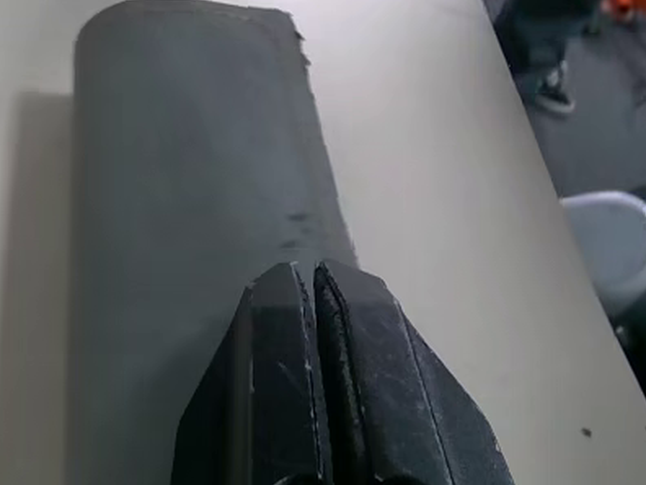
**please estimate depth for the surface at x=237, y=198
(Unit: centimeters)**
11.5 cm

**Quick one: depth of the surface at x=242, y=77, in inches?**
5.2 in

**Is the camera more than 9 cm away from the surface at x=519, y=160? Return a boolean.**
true

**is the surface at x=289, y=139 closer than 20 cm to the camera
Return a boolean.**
true

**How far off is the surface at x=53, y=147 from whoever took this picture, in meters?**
0.143 m

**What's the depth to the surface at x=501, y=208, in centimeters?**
19.2 cm

